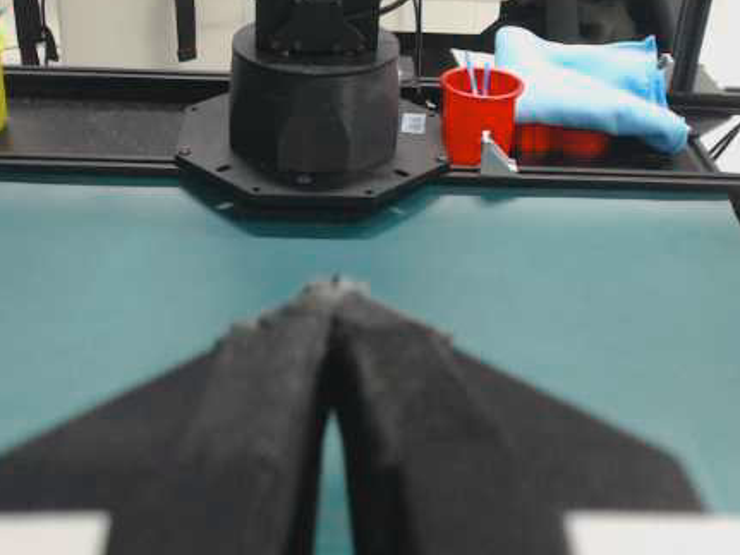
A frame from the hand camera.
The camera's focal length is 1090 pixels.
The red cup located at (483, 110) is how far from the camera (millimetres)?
about 823 millimetres

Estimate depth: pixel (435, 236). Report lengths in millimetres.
about 765 millimetres

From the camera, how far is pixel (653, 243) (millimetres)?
about 775 millimetres

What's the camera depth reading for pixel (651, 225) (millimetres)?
about 796 millimetres

